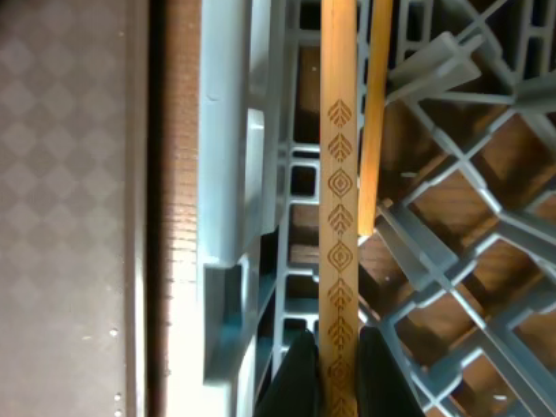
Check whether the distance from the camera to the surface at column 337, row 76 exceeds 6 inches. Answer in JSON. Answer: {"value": false}
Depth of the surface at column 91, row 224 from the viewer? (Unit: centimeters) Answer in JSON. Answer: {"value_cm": 21.1}
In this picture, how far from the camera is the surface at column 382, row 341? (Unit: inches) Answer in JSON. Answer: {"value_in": 3.5}
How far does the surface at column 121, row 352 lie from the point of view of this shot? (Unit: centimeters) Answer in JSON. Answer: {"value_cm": 22.0}
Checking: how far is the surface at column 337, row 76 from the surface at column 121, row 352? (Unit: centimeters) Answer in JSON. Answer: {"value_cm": 18.1}
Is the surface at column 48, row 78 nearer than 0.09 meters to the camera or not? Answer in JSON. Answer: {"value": false}
